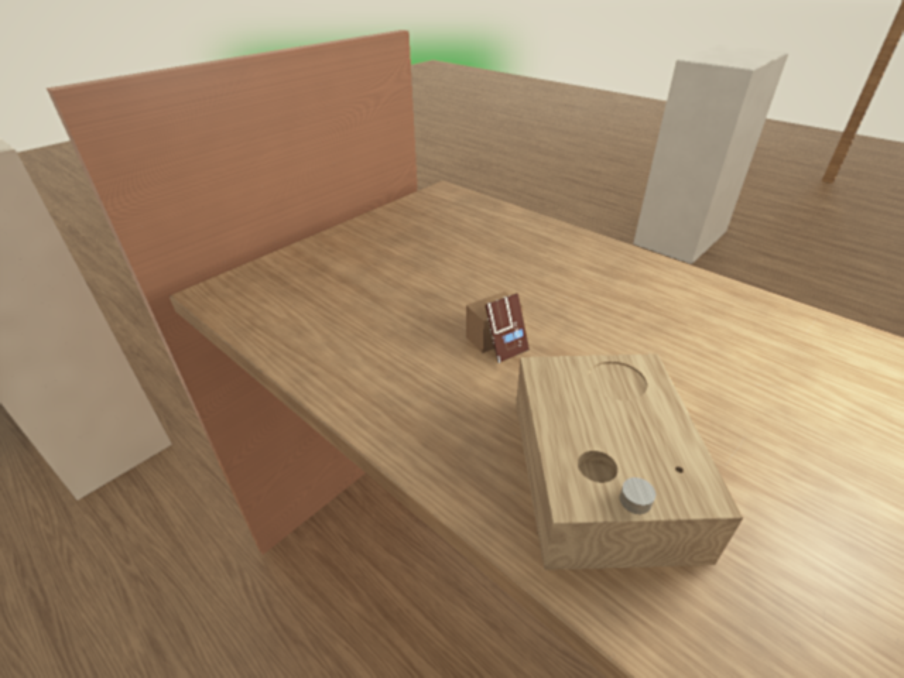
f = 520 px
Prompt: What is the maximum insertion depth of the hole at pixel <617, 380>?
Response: 3 mm

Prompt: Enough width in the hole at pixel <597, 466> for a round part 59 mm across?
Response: no

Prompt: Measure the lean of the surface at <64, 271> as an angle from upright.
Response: 0 deg

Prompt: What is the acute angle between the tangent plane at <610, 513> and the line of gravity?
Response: 89 deg

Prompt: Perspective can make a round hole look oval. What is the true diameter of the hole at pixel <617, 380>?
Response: 55 mm

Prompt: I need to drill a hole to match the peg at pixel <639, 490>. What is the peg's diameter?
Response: 24 mm

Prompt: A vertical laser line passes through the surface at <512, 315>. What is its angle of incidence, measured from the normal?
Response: 65 deg

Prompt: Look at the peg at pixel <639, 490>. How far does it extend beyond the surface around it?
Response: 12 mm

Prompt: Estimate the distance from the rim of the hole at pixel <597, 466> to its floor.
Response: 16 mm

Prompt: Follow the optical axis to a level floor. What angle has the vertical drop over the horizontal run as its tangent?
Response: 38 deg

